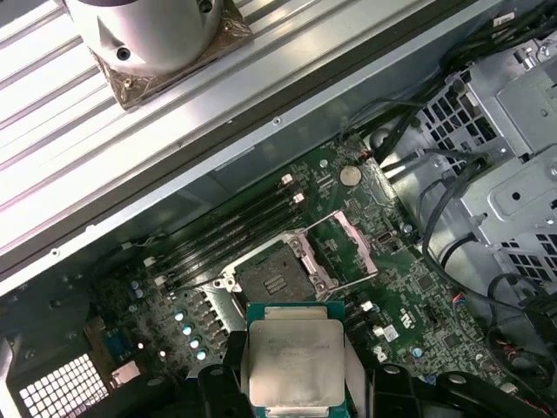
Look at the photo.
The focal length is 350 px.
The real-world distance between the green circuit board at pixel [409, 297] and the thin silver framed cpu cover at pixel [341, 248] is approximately 0.078 m.
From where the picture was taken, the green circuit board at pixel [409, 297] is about 0.323 m away.
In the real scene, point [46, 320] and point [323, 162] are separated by 0.256 m, point to point.
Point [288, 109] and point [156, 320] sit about 0.242 m from each other.
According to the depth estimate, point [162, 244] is 0.330 m from the camera.
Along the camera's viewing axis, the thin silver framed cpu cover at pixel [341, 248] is 0.327 m out.
